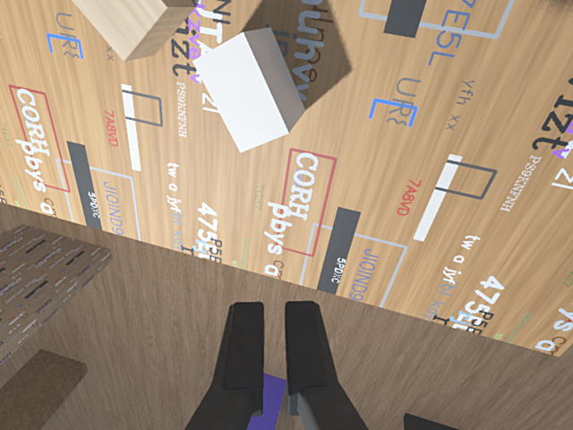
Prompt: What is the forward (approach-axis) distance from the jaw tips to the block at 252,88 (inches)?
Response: Approximately 4.7 in.

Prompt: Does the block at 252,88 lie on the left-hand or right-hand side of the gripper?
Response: Left, I think.

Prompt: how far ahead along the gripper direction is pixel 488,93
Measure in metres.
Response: Estimated 0.133 m.

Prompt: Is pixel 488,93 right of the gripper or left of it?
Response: Pretty sure it's right.

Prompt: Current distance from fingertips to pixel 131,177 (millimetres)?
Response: Looks like 250 mm.

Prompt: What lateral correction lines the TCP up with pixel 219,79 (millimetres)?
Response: 29 mm left, more or less.

